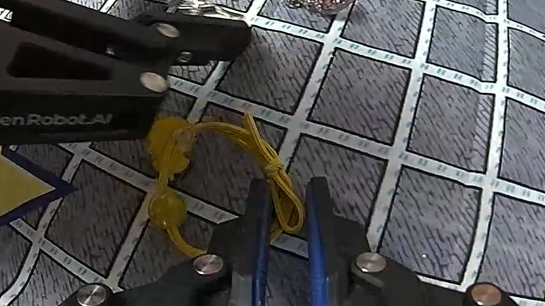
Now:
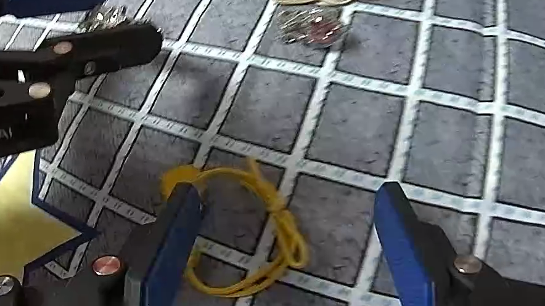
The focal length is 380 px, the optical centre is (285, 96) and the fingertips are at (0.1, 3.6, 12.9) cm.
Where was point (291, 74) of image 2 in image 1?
[296, 36]
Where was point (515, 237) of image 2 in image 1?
[516, 214]
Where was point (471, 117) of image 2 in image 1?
[474, 95]
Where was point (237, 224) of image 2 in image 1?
[230, 184]
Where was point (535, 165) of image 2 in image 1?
[534, 146]
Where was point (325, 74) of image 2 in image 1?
[331, 40]
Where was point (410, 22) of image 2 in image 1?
[416, 1]
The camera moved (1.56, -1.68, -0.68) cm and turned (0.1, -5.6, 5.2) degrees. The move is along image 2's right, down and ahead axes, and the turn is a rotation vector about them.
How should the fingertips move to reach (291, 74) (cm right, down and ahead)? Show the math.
In image 1: (296, 36)
Lens distortion: small
Corrected for the turn = (296, 36) rotated by (-0.1, 5.6, -5.2) degrees = (328, 34)
Parallax in y = 34 - 74 = -40 px
Pixels from centre = 34 - 96 = -62 px
Depth = (focal length * move down - pixels from centre * move ahead) / parallax = (380 * (-1.68) - (-62) * (-0.68)) / (-40) = (-638.4 - 42.16) / (-40) = -680.56 / (-40) = 17.0 cm
Right of the camera = (x - centre x) * depth / focal length = (291 - 285) * 17.0 / 380 = 0.3 cm
Down from the camera = (y - centre y) * depth / focal length = (74 - 96) * 17.0 / 380 = -1.0 cm
Offset = (right, down, depth) - fingertips = (0.3, -1.0, 17.0) - (0.1, 3.6, 12.9) = (0.2, -4.6, 4.1) cm
If I closed now, would that point be between the fingertips? no
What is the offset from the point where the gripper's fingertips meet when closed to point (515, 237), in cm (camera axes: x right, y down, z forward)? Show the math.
In image 1: (516, 214)
Lens distortion: noticeable, but triangulation still works here
Corrected for the turn = (516, 214) rotated by (-0.1, 5.6, -5.2) degrees = (581, 198)
Parallax in x = 581 - 515 = 66 px
Pixels from centre = 581 - 285 = 296 px
Depth = (focal length * move right - pixels from centre * move ahead) / parallax = (380 * 1.56 - 296 * (-0.68)) / 66 = (592.8 - (-201.28)) / 66 = 794.08 / 66 = 12.0 cm
Right of the camera: about 8.9 cm
Down from the camera: about 5.4 cm
Offset = (right, down, depth) - fingertips = (8.9, 5.4, 12.0) - (0.1, 3.6, 12.9) = (8.8, 1.8, -0.9) cm
If I closed now, would that point be between the fingertips? no
